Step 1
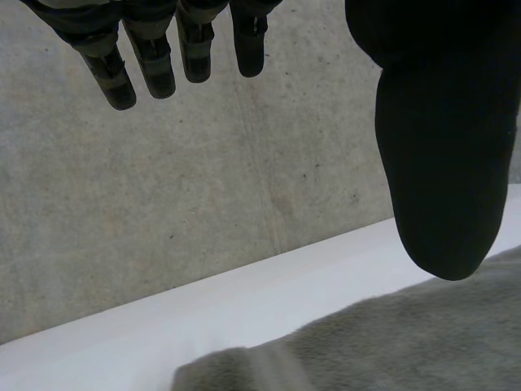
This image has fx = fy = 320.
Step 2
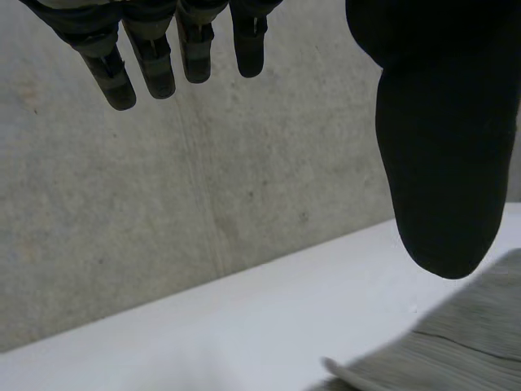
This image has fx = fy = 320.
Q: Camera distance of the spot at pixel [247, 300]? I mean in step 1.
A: 48.0 centimetres.
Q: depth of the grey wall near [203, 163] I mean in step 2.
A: I'd say 63.9 centimetres.
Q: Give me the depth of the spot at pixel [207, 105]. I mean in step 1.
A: Maybe 64.8 centimetres.
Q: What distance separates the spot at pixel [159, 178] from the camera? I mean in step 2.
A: I'd say 60.5 centimetres.
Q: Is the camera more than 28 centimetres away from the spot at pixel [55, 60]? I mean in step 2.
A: Yes.
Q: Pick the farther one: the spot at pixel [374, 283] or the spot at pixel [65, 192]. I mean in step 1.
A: Looks like the spot at pixel [65, 192].
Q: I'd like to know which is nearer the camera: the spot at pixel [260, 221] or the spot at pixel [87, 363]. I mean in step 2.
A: The closer one is the spot at pixel [87, 363].
